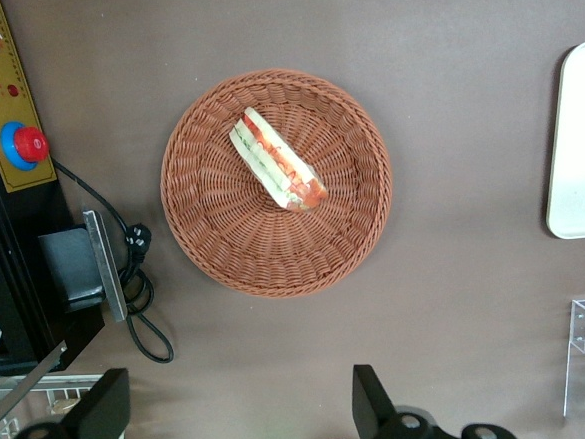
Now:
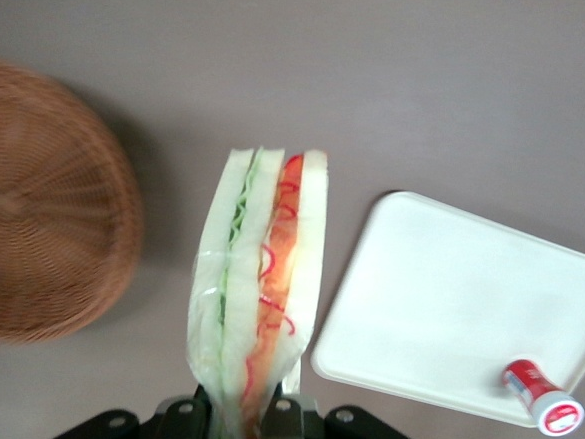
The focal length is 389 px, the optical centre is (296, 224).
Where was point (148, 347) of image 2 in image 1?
[404, 270]
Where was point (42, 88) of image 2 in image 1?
[281, 85]
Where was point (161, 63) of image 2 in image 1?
[347, 33]
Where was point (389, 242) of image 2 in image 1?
[580, 97]
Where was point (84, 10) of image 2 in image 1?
[282, 20]
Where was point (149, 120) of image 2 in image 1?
[351, 82]
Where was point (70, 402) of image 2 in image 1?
[356, 340]
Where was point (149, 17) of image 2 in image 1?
[328, 2]
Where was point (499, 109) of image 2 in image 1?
out of view
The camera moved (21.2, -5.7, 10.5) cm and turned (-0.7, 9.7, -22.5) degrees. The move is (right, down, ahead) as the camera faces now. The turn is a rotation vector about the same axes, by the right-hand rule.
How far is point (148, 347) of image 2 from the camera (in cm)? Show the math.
Same point in image 1: (404, 270)
Lens distortion: small
Corrected for the turn = (404, 270) rotated by (0.7, -9.7, 22.5) degrees = (313, 288)
Shift in x = 313 − 148 = 165 px
Pixels from centre = 313 − 296 = 17 px
Depth = (focal length × move right − pixels from centre × move ahead) ÷ shift = (389 × 21.2 − 17 × 10.5) ÷ 165 = (8246.8 − 178.5) ÷ 165 = 8068.3 ÷ 165 = 48.9 cm
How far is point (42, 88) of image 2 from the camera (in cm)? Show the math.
Same point in image 1: (281, 85)
Lens distortion: small
Corrected for the turn = (281, 85) rotated by (0.7, -9.7, 22.5) degrees = (272, 71)
Shift in x = 272 − 42 = 230 px
Pixels from centre = 272 − 296 = -24 px
Depth = (focal length × move right − pixels from centre × move ahead) ÷ shift = (389 × 21.2 − (-24) × 10.5) ÷ 230 = (8246.8 − (-252)) ÷ 230 = 8498.8 ÷ 230 = 37.0 cm
